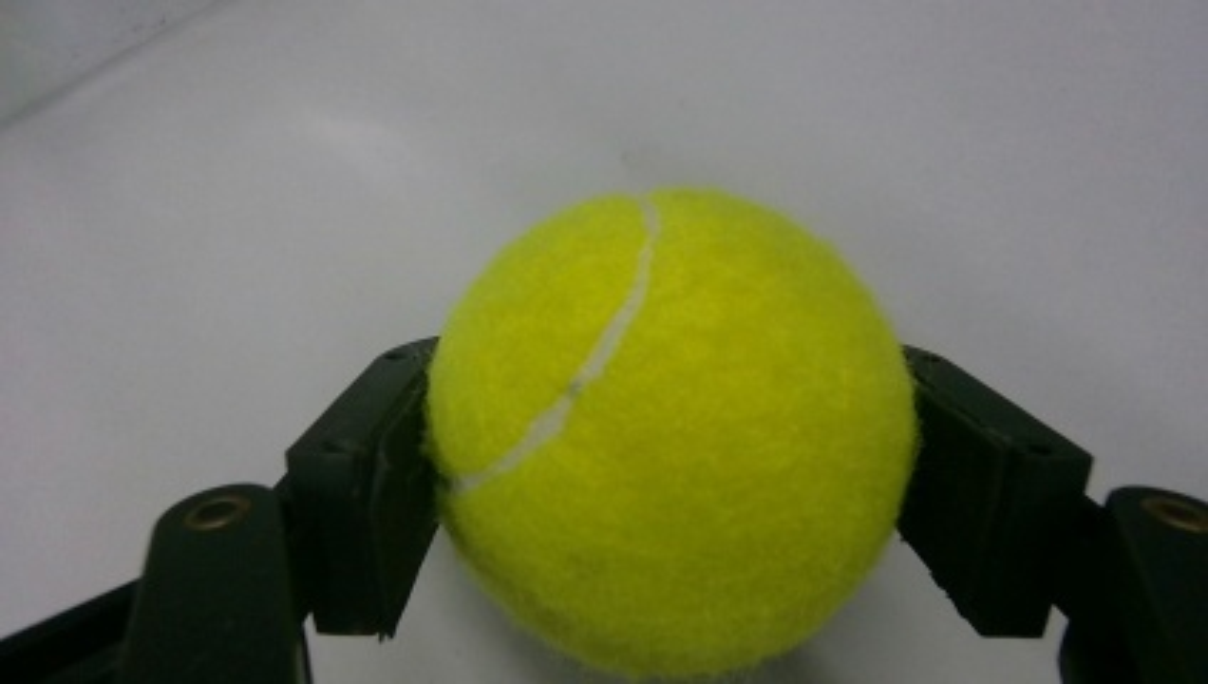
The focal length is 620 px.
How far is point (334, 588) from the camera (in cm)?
6.8
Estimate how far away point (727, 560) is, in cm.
6.4
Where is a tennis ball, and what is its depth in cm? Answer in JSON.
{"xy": [673, 406], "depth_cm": 6.3}
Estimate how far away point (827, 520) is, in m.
0.066
